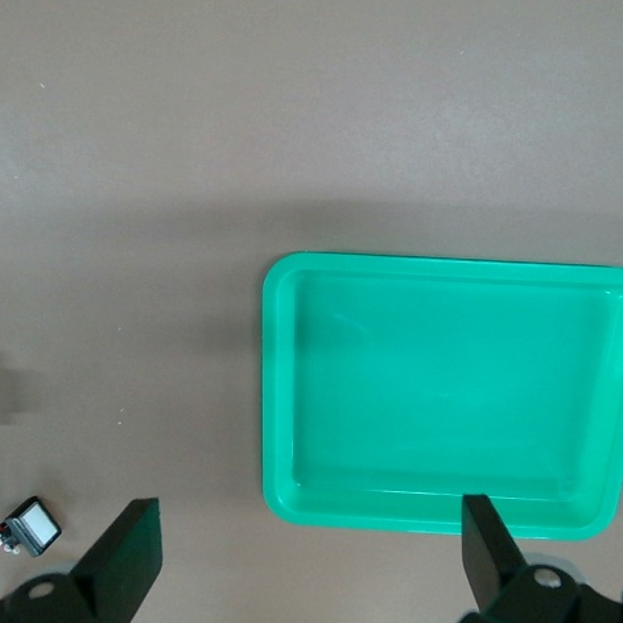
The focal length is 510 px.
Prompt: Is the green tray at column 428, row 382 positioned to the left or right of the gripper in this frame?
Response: From what I can see, right.

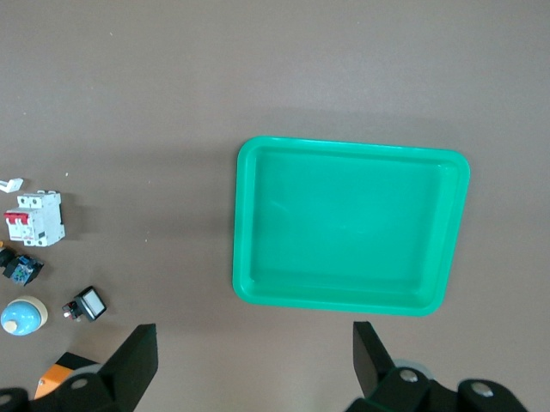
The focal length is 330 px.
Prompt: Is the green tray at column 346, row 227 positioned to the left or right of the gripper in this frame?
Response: From what I can see, right.

